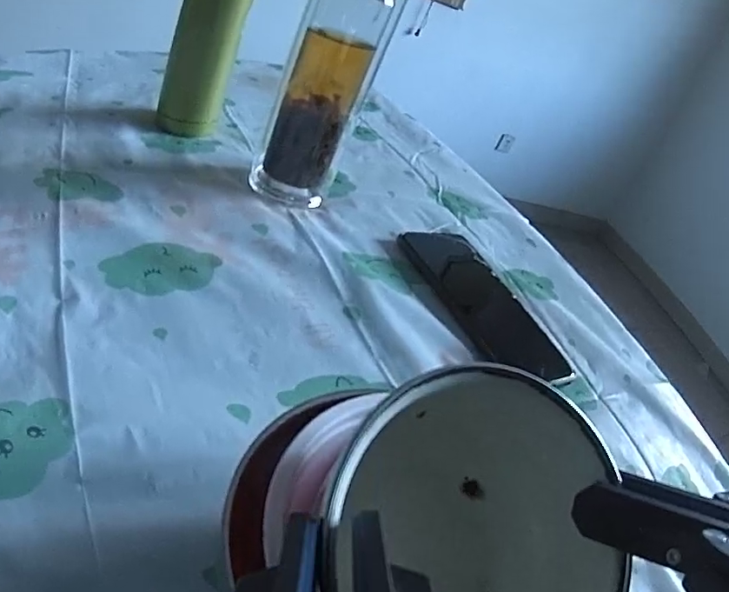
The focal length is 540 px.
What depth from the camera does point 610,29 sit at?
7.309ft

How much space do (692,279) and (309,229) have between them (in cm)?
316.2

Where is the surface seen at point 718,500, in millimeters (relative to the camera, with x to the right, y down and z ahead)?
(117, 60, 136)

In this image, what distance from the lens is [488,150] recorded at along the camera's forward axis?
250.4 cm

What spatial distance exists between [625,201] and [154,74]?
128.91 inches

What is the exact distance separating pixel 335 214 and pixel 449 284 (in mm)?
106

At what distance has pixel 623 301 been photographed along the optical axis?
106.74 inches

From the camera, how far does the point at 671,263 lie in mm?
2922

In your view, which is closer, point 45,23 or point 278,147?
point 278,147

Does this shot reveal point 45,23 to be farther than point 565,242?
No

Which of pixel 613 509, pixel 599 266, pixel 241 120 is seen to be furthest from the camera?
pixel 599 266

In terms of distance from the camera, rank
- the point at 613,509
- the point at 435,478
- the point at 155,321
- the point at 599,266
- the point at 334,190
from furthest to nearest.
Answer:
the point at 599,266, the point at 334,190, the point at 155,321, the point at 435,478, the point at 613,509

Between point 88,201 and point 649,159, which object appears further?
point 649,159

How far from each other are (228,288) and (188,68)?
9.21 inches

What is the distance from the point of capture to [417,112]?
7.198 feet

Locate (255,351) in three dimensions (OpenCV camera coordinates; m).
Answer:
(-0.057, 0.029, 0.274)

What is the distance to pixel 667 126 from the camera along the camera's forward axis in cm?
286.7

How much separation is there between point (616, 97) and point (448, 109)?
109.6 cm

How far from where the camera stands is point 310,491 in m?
0.126

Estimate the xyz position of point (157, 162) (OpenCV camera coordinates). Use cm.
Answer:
(-15.9, -11.0, 38.9)

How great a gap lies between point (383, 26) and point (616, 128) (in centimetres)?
289.2

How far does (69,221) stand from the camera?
297 mm

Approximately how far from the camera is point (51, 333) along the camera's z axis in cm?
22.9
